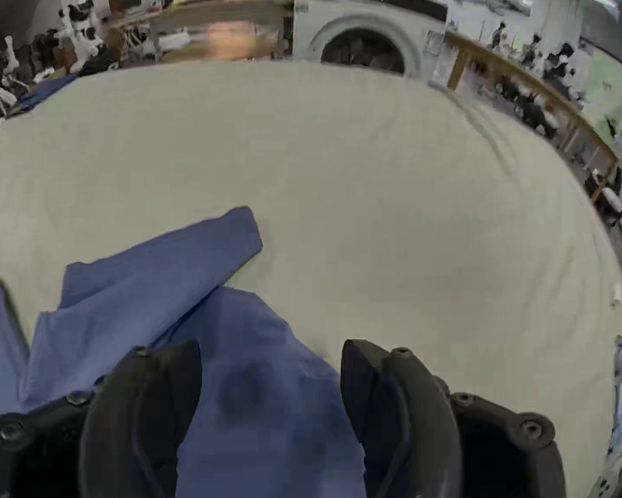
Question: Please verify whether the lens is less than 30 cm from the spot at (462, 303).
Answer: Yes

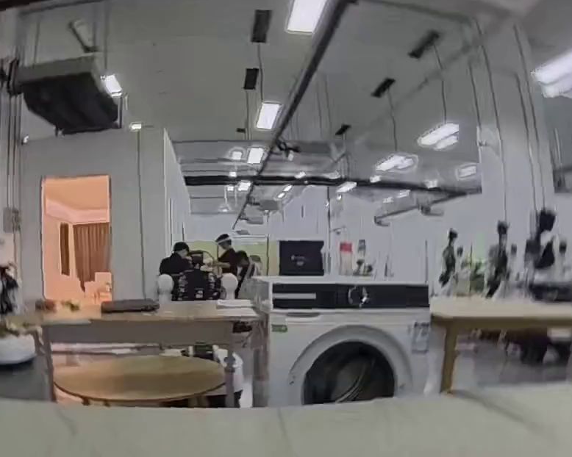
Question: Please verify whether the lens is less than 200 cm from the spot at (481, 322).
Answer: Yes

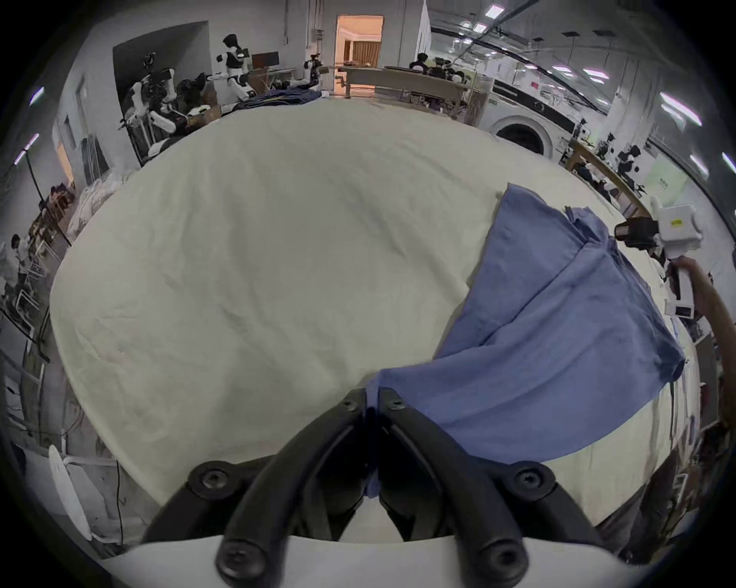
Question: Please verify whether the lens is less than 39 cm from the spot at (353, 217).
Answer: Yes

